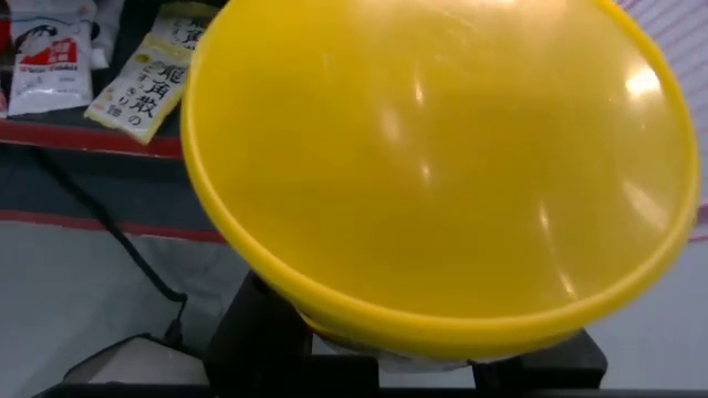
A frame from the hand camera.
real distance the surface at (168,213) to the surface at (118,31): 46.5 centimetres
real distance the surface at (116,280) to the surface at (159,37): 68.8 centimetres
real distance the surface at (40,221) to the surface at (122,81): 64.2 centimetres
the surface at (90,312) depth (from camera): 98.0 centimetres
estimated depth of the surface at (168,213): 98.8 centimetres
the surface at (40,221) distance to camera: 99.8 centimetres
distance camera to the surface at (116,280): 101.0 centimetres
